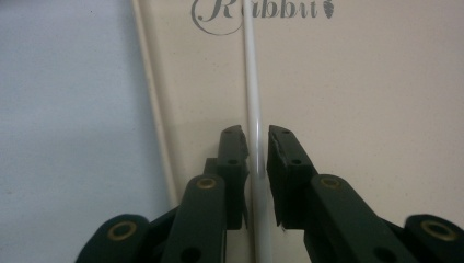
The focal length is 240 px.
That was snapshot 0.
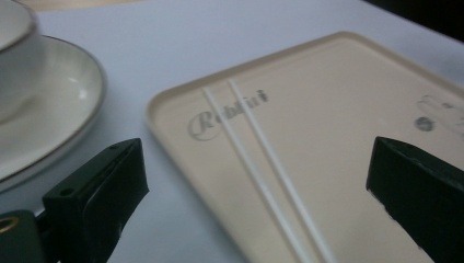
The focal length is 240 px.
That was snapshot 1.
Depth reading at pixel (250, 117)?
Roughly 0.237 meters.

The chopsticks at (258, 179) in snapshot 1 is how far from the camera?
Roughly 0.193 meters.

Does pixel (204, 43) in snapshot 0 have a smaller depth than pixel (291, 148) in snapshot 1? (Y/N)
Y.

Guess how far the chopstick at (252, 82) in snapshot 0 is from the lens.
Roughly 0.128 meters.

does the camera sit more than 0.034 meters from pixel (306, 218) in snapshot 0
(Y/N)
Y.

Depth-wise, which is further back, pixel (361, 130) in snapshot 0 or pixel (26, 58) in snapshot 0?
Pixel (361, 130) in snapshot 0.

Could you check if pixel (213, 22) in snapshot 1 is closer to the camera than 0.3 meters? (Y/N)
N.

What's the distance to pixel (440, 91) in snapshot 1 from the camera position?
Roughly 0.328 meters.

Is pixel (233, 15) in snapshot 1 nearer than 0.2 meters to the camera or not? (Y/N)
N.

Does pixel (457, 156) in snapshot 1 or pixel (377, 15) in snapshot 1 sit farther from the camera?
Pixel (377, 15) in snapshot 1.

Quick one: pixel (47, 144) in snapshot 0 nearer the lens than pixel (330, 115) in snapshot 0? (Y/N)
Y.

